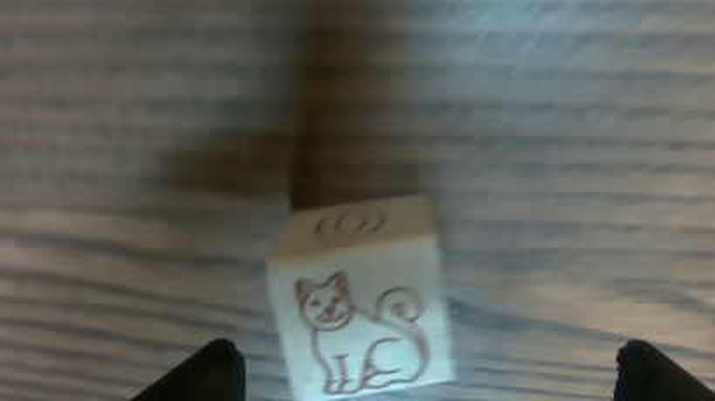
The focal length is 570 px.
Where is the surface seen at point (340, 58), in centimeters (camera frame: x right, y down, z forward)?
(-0.3, -3.0, 11.9)

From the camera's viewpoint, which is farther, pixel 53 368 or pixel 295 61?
pixel 53 368

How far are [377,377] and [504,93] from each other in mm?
64

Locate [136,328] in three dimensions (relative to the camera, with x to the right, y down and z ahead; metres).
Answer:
(-0.050, 0.029, 0.138)

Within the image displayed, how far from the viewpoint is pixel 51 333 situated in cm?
13.9

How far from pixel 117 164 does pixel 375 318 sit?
67 mm

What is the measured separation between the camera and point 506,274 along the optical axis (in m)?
0.132

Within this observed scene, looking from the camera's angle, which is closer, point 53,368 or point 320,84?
point 320,84

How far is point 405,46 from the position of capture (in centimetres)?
11.8

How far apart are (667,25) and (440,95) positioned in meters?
0.052

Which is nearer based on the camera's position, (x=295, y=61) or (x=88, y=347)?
(x=295, y=61)

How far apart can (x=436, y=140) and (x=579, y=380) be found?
7.2cm

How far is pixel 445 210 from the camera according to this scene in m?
0.128

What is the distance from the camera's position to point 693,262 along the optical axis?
0.424 feet

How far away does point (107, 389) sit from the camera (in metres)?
0.143

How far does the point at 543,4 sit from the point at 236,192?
78 millimetres

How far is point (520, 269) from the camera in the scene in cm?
13.1

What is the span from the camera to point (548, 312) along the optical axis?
0.134 m

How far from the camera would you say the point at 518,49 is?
117 millimetres

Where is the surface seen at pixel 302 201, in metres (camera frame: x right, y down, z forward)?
(-0.012, 0.000, 0.128)
